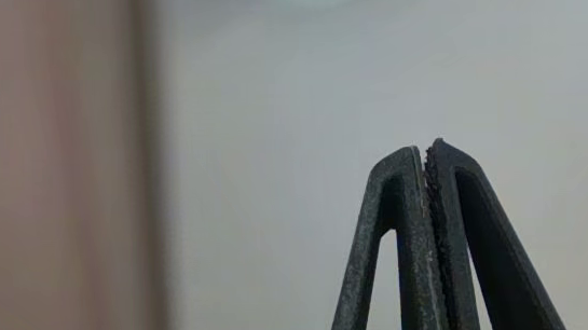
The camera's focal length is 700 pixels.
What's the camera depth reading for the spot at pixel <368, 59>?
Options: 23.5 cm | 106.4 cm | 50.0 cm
50.0 cm

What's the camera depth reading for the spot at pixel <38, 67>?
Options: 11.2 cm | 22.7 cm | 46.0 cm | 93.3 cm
46.0 cm

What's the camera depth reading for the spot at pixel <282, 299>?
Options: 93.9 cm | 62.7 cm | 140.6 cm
62.7 cm

